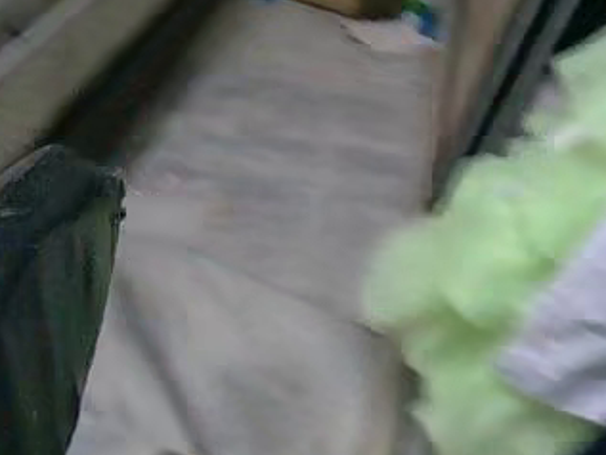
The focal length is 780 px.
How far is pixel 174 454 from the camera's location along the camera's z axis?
2.973 feet

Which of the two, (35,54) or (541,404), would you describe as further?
(35,54)

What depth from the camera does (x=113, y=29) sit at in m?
1.004

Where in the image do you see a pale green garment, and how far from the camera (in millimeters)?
[541,224], 618 millimeters

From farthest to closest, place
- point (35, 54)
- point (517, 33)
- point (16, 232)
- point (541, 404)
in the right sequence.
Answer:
point (517, 33), point (35, 54), point (541, 404), point (16, 232)

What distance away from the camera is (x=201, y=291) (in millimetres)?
1069

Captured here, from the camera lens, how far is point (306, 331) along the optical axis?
3.511 ft

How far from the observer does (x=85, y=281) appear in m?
0.089

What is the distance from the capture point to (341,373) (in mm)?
1035

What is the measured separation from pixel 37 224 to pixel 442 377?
67.5cm

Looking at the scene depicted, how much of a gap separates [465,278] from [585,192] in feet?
0.408

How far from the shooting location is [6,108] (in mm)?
783

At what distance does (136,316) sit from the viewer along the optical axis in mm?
1012

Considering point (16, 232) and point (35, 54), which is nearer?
point (16, 232)

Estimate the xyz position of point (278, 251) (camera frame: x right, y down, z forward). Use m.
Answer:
(-0.036, 0.033, 1.160)

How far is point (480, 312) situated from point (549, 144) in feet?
0.524

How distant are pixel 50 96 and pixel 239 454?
464 millimetres

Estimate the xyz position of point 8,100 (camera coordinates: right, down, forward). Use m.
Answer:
(-0.297, -0.129, 0.783)
